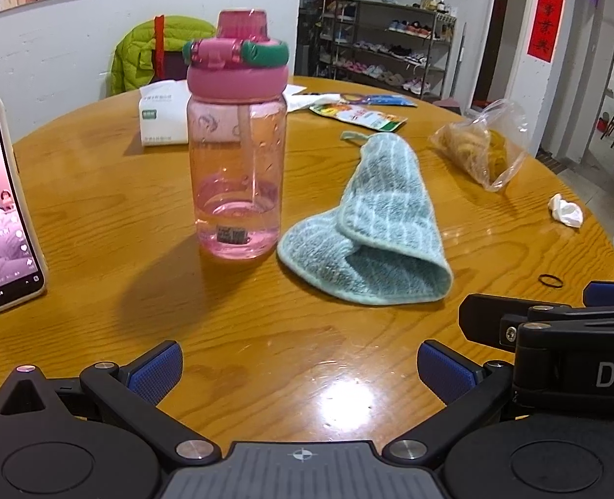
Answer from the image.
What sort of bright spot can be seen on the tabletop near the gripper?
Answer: A glossy light reflection
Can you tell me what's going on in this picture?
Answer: A black gripper reaches over a shiny wooden table holding a pink water bottle, a light blue-green cloth, a phone, a plastic bag and other odds and ends, with a shoe rack in the background.
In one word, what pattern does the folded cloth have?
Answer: Striped
How much distance lies between the round wooden table at 251,352 and pixel 60,303, point to point? I need it in inches.
Answer: Approx. 6.2in
